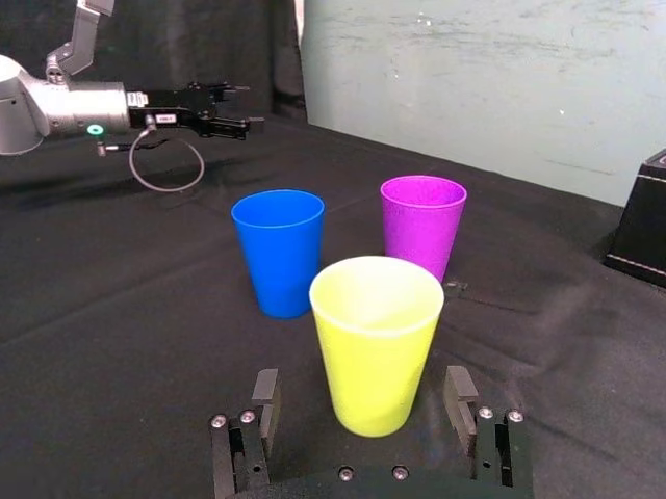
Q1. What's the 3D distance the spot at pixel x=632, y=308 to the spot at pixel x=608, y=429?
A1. 13.0 cm

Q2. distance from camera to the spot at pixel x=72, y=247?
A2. 40.5 cm

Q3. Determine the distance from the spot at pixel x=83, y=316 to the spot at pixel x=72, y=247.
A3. 12.8 cm

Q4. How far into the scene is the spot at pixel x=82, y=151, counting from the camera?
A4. 69.8 cm

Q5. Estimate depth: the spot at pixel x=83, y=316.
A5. 31.2 cm

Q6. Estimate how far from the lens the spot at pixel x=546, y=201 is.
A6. 48.7 cm

